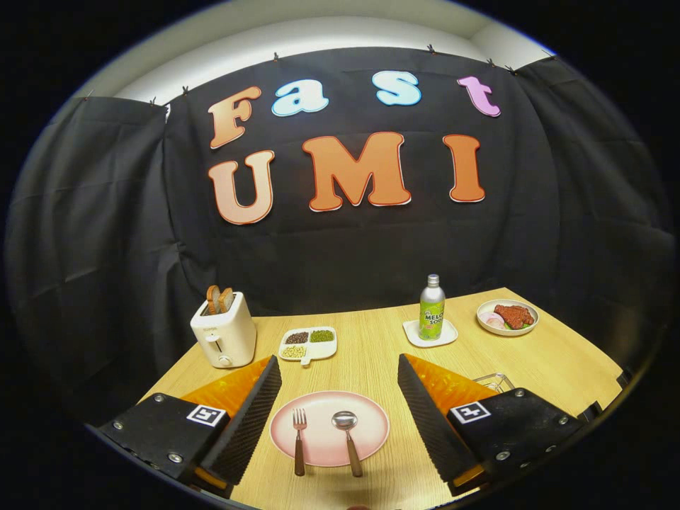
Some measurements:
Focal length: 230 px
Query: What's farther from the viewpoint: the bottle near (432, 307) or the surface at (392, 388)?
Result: The bottle near (432, 307)
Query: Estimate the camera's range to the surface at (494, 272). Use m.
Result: About 0.769m
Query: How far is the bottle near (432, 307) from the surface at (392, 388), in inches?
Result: About 8.9in
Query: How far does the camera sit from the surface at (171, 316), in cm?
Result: About 77.8cm
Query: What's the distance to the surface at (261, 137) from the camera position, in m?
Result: About 0.760m
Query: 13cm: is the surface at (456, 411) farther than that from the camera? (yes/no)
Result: No
